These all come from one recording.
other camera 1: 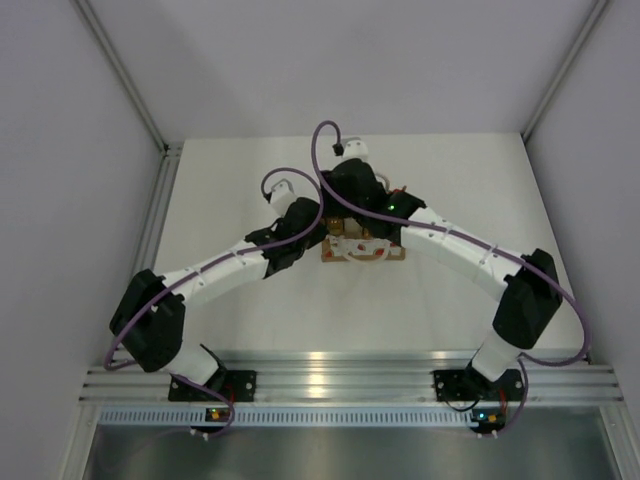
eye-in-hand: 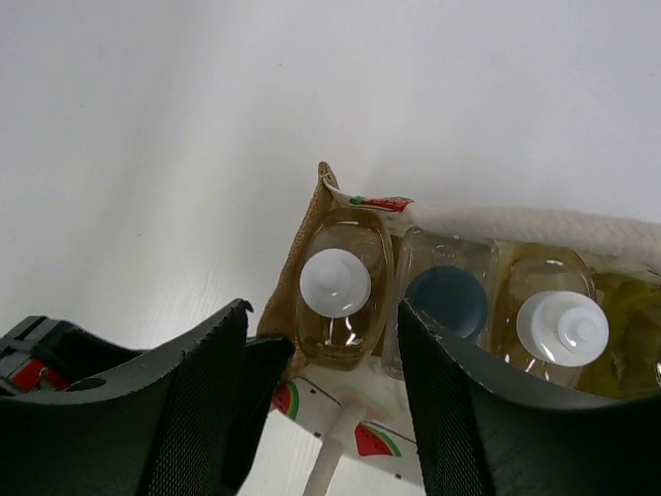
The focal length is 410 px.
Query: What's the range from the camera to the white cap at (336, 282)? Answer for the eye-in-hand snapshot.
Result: ~176 millimeters
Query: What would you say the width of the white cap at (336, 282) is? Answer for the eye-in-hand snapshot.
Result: ~32 millimeters
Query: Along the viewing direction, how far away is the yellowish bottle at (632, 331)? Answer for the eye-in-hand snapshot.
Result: ~180 millimeters
